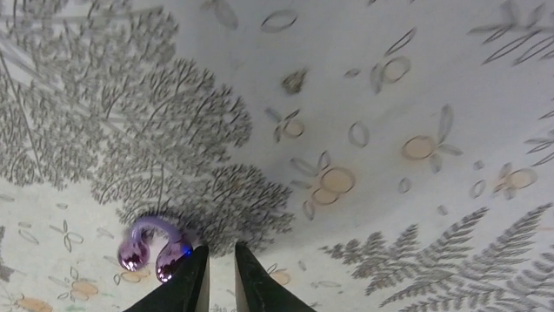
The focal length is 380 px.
State the lateral offset of the tiny shiny purple earbud at (134,252) with respect to the gripper tips.
=> 3.5 centimetres left.
From the camera, how far is the tiny shiny purple earbud at (134,252)?
=> 15.2 centimetres.
